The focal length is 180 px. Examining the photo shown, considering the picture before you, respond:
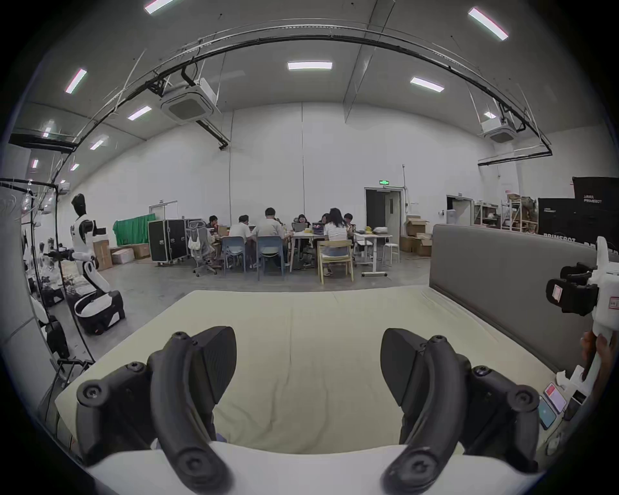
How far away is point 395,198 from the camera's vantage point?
6235 millimetres

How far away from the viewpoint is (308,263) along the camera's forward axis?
14.133 feet

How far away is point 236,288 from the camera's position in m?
2.766

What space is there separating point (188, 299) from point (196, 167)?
21.075 feet

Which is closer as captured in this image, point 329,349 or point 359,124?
point 329,349

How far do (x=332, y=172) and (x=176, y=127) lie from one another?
676.6 centimetres

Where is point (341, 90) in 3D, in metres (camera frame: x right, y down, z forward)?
(1.055, -5.274, 4.560)

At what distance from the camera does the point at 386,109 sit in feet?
17.461

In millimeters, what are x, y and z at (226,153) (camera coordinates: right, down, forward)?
(-2933, -3379, 5519)

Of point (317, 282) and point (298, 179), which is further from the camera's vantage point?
point (298, 179)

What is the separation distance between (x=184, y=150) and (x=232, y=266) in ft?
17.700

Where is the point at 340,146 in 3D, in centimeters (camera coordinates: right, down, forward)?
(104.8, -349.5, 558.5)

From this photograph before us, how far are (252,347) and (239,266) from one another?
377.1 cm

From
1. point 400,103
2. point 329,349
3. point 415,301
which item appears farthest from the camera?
point 400,103

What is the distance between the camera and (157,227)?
3.836m

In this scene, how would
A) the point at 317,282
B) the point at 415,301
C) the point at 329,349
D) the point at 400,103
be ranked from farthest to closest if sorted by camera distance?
the point at 400,103
the point at 317,282
the point at 415,301
the point at 329,349

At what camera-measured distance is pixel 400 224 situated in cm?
618.4

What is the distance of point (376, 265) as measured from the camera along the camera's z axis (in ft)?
13.212

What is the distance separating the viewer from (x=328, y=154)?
5630 mm

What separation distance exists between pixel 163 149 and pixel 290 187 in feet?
19.317

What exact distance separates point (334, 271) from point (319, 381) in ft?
10.412

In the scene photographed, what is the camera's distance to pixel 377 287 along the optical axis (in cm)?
269.2

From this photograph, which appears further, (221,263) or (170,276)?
(221,263)
